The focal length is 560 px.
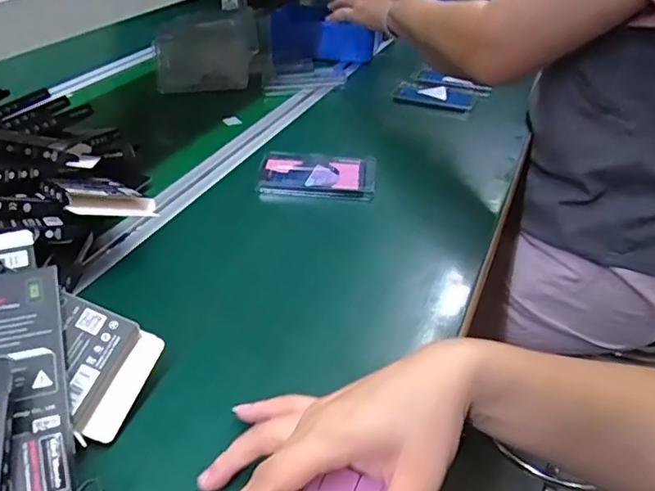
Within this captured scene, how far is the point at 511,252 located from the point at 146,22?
0.66 meters

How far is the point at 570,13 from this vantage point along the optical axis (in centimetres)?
62.1

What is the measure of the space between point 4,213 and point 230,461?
278mm

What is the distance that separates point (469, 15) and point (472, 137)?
0.529 feet

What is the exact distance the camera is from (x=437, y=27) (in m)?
0.73

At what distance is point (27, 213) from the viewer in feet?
1.47

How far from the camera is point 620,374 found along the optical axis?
1.174 ft

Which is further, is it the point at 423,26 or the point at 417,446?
the point at 423,26

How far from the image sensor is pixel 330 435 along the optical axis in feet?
0.93

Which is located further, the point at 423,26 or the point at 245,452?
the point at 423,26

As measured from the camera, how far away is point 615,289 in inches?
27.65

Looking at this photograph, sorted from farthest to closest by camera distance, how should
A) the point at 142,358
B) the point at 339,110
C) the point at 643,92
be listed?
1. the point at 339,110
2. the point at 643,92
3. the point at 142,358

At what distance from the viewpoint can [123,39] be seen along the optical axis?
0.91 metres

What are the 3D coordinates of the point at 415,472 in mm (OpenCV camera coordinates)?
(45, 116, 290)

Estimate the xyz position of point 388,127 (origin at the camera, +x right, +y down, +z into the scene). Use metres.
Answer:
(0.088, -0.171, 0.814)

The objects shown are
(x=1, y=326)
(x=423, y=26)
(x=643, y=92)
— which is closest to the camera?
(x=1, y=326)

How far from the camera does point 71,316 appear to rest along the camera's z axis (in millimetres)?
363

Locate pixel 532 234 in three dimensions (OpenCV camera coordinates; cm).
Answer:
(26.5, -1.4, 73.9)

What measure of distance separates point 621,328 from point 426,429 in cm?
54.4

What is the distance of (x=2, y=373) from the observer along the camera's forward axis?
0.30 meters

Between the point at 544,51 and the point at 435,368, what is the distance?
547 millimetres

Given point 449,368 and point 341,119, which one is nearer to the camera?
point 449,368

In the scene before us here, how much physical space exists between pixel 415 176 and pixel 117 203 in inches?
18.37
